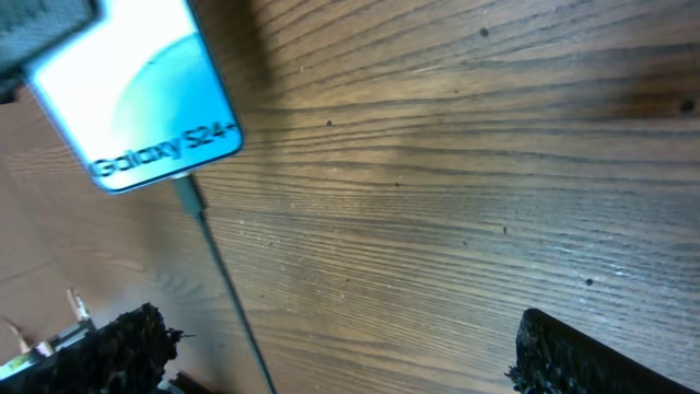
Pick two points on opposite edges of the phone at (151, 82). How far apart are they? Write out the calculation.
Real span ≈ 7.8 cm
Edges: (54, 123), (211, 58)
Span in pixels = √((211 − 54)² + (123 − 58)²) = 170 px
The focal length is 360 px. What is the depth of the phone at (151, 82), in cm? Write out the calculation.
Distance from the camera = focal length × real span / span in pixels = 360 × 7.8 / 170 = 16.5 cm
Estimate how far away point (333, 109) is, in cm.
18.5
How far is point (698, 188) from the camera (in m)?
0.11
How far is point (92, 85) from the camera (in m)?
0.15
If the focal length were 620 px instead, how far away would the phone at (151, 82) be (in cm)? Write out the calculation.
Distance from the camera = focal length × real span / span in pixels = 620 × 7.8 / 170 = 28.4 cm
